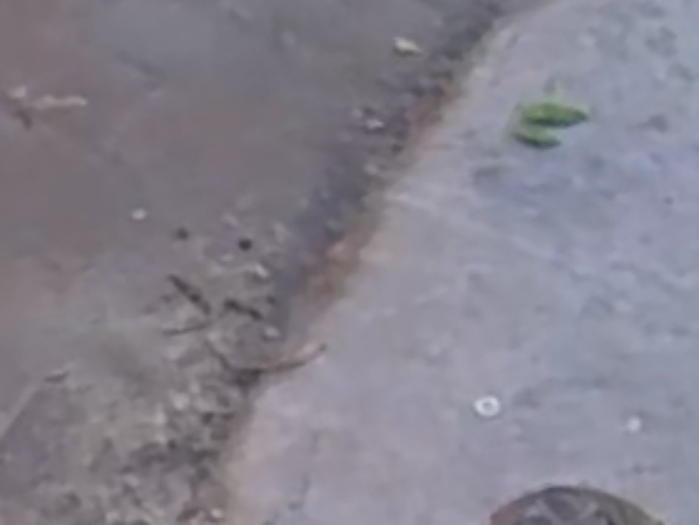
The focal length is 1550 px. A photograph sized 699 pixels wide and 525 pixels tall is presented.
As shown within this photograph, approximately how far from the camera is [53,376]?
1.130 metres

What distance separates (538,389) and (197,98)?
407mm

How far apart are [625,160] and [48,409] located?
1.616 ft

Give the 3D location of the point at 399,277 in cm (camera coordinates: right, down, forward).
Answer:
(3.8, 1.1, 118.4)

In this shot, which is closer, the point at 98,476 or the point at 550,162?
the point at 98,476

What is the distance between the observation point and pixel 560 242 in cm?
118.0

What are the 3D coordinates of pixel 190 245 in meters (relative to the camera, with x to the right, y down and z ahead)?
(-0.125, -0.014, 1.214)

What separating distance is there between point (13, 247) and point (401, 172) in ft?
1.036

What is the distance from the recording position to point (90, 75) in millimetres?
1317

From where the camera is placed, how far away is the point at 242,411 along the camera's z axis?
111.2cm

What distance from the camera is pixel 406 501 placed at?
1.052 m

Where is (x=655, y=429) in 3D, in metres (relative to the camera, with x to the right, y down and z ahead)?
(0.207, 0.113, 1.060)

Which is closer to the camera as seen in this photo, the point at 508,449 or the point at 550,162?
the point at 508,449

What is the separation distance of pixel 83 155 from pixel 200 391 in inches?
10.24

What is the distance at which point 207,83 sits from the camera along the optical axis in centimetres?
131.6

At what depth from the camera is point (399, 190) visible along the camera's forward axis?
1246 millimetres

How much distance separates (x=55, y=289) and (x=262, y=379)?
182 millimetres

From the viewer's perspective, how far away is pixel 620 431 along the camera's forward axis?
3.504 feet

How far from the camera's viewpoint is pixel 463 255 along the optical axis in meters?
1.192
